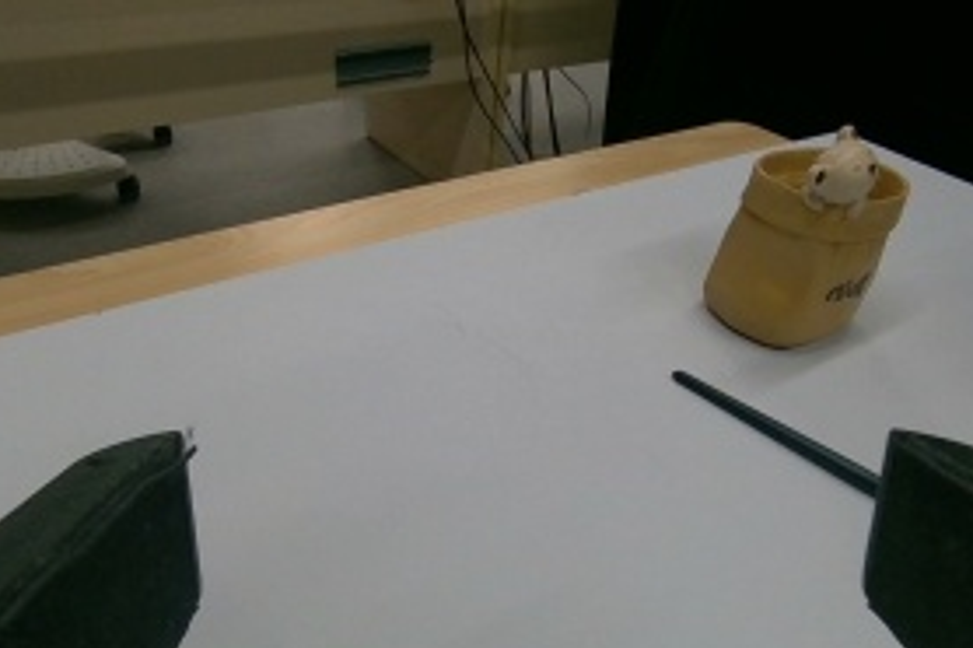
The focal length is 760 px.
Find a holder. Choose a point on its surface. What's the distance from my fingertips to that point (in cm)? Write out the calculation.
Where the fingertips would meet: pixel (517, 470), depth ≈ 11.4 cm
Holder: pixel (803, 246), depth ≈ 35.0 cm
Ahead = object depth - fingertip depth = 35.0 - 11.4 = 23.6 cm
Right of the fingertips ≈ 15.2 cm
Down from the fingertips ≈ -8.7 cm
Distance = sqrt(ahead^2 + right^2 + down^2) = sqrt(23.6^2 + 15.2^2 + (-8.7)^2) = 29.4 cm
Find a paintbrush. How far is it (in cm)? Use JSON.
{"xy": [771, 432], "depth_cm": 32.9}
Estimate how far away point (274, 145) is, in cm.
208.7
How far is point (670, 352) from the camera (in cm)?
37.6
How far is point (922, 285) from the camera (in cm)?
44.0
